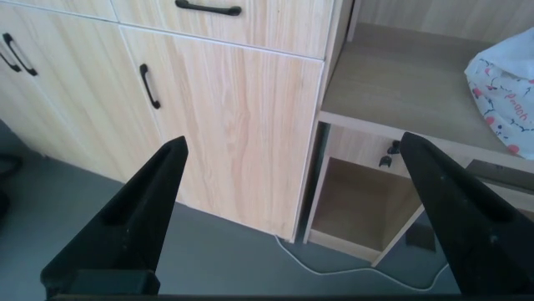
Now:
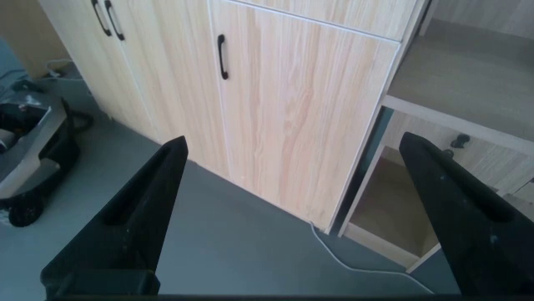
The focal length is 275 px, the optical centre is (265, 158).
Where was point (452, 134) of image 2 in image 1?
[387, 141]
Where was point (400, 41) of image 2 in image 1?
[323, 59]
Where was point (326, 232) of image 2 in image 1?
[291, 241]
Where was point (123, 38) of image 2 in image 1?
[35, 73]
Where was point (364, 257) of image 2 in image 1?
[330, 259]
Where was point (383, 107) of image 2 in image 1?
[320, 122]
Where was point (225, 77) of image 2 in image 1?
[157, 106]
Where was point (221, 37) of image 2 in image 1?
[143, 66]
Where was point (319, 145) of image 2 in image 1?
[266, 163]
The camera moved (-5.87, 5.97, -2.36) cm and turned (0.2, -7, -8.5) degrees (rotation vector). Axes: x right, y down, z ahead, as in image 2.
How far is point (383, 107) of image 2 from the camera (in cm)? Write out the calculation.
Same point in image 1: (320, 122)
Lens distortion: small
Corrected for the turn = (320, 122) rotated by (-0.2, 7, 8.5) degrees = (361, 133)
Parallax in y = 133 − 107 = 26 px
Pixels from centre = 133 − 158 = -25 px
Depth = (focal length × move down − pixels from centre × move ahead) ÷ parallax = (275 × 5.97 − (-25) × (-2.36)) ÷ 26 = (1641.75 − 59) ÷ 26 = 1582.75 ÷ 26 = 60.9 cm
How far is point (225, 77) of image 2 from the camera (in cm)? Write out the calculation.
Same point in image 1: (157, 106)
Lens distortion: small
Corrected for the turn = (157, 106) rotated by (-0.2, 7, 8.5) degrees = (202, 97)
Parallax in x = 202 − 225 = -23 px
Pixels from centre = 202 − 265 = -63 px
Depth = (focal length × move right − pixels from centre × move ahead) ÷ parallax = (275 × (-5.87) − (-63) × (-2.36)) ÷ (-23) = (-1614.25 − 148.68) ÷ (-23) = -1762.93 ÷ (-23) = 76.6 cm
